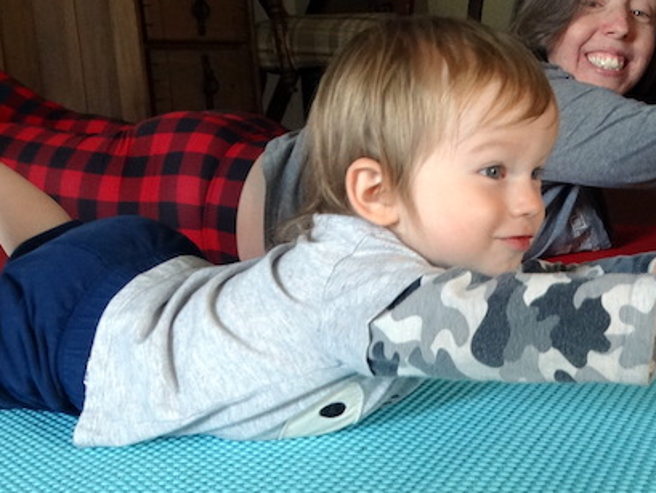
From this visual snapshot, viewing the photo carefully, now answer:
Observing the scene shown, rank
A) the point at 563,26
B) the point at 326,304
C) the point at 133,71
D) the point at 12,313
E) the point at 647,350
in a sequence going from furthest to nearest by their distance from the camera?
the point at 133,71 > the point at 563,26 > the point at 12,313 > the point at 326,304 > the point at 647,350

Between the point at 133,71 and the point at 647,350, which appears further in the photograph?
the point at 133,71

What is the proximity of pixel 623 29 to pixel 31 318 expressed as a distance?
0.95 m

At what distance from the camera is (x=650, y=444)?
2.39ft

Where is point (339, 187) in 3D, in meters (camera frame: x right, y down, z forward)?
(0.01, -0.05, 0.80)

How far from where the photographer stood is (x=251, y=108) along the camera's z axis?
2611mm

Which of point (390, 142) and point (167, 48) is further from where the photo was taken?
point (167, 48)

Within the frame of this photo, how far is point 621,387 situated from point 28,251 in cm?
61

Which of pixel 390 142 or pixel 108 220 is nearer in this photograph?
pixel 390 142

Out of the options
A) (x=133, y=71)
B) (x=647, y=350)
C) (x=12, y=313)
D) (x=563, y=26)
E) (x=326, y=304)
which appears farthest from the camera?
(x=133, y=71)

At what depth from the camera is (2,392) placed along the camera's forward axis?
35.3 inches

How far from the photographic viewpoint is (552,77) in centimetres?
128

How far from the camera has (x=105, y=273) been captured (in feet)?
2.88

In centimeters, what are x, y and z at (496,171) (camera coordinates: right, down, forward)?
(14, -6, 74)

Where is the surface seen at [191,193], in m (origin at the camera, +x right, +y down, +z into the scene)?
(-0.20, -0.08, 1.41)

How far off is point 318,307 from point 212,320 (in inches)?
4.3

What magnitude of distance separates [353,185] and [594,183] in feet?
1.96

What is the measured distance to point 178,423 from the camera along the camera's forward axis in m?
0.79

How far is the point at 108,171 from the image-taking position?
1482 mm

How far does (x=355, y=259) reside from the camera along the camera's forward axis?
706 millimetres

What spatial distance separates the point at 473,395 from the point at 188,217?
0.67 meters

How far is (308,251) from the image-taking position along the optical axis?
0.75 metres

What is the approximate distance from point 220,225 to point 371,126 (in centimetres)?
66
